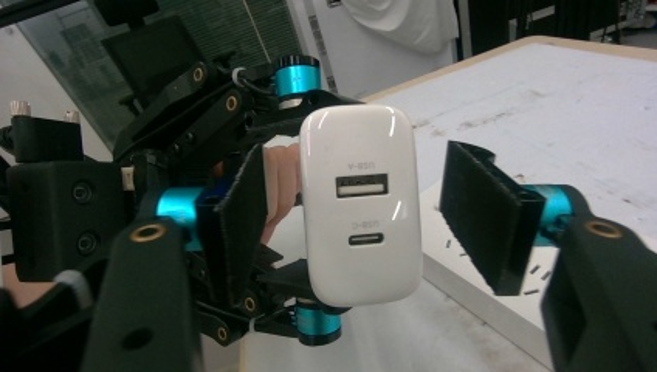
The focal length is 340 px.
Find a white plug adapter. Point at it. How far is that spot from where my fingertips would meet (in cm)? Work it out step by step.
Where the fingertips would meet: at (355, 205), depth ≈ 11.2 cm
White plug adapter: at (358, 174), depth ≈ 8.7 cm
Ahead = object depth − fingertip depth = 8.7 − 11.2 = -2.5 cm
Right of the fingertips ≈ -0.1 cm
Down from the fingertips ≈ -0.9 cm
Distance = √(ahead² + right² + down²) = √((-2.5)² + (-0.1)² + (-0.9)²) = 2.7 cm
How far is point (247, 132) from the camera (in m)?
0.119
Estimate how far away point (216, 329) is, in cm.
12.7
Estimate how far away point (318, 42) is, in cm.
175.7
